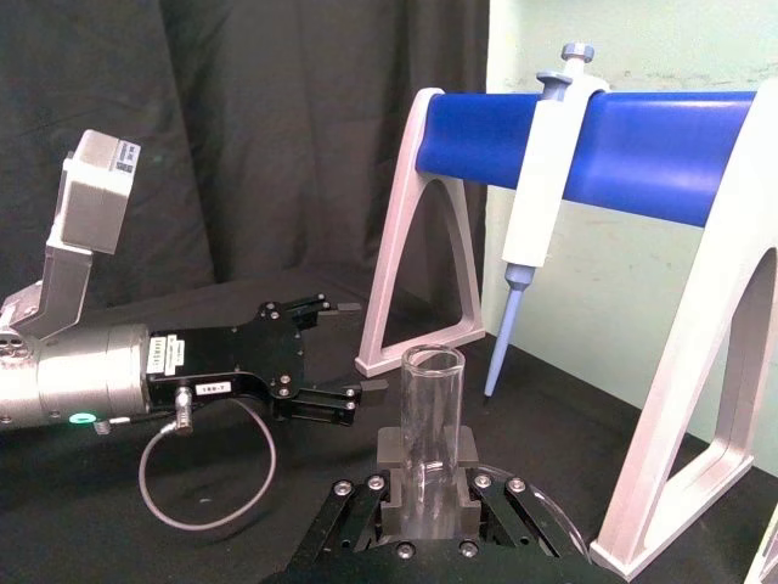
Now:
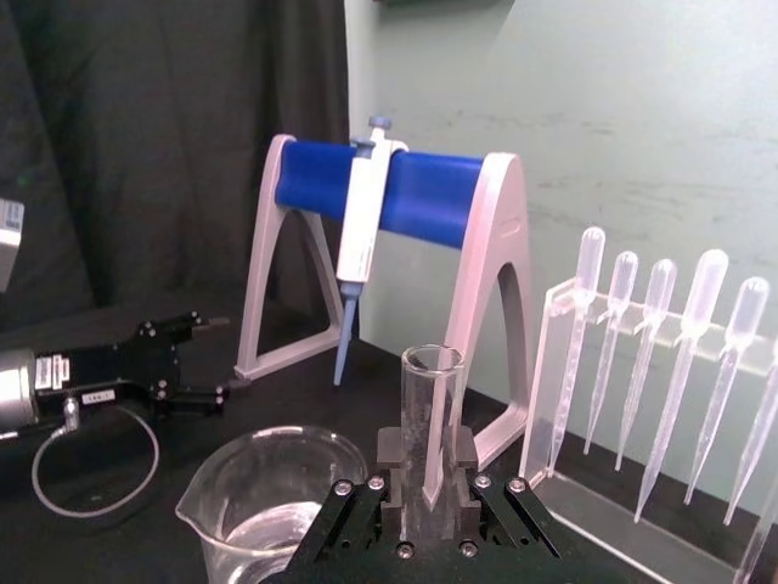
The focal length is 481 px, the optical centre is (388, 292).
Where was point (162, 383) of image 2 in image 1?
[284, 379]
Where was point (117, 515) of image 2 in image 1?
[227, 524]
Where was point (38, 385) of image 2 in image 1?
[150, 368]
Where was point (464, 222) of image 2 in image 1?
[712, 185]
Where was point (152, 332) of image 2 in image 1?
[275, 315]
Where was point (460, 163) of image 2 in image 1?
[707, 101]
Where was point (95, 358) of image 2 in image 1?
[212, 341]
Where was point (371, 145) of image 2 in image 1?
[566, 82]
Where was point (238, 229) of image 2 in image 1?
[360, 207]
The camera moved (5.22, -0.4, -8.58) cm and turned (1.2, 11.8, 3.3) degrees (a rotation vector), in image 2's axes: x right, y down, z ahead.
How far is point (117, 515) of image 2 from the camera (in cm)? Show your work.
In image 1: (227, 524)
Lens distortion: small
Corrected for the turn = (227, 524) rotated by (-1.2, -11.8, -3.3) degrees = (120, 573)
Parallax in y = 573 - 515 = 58 px
Pixels from centre = 573 - 292 = 281 px
Depth = (focal length * move down - pixels from centre * move ahead) / parallax = (481 * (-0.4) - 281 * (-8.58)) / 58 = (-192.4 - (-2410.98)) / 58 = 2218.58 / 58 = 38.3 cm
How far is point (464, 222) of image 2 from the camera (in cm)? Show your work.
In image 1: (712, 185)
Lens distortion: small
Corrected for the turn = (712, 185) rotated by (-1.2, -11.8, -3.3) degrees = (578, 192)
Parallax in x = 578 - 464 = 114 px
Pixels from centre = 578 - 388 = 190 px
Depth = (focal length * move right - pixels from centre * move ahead) / parallax = (481 * 5.22 - 190 * (-8.58)) / 114 = (2510.82 - (-1630.2)) / 114 = 4141.02 / 114 = 36.3 cm
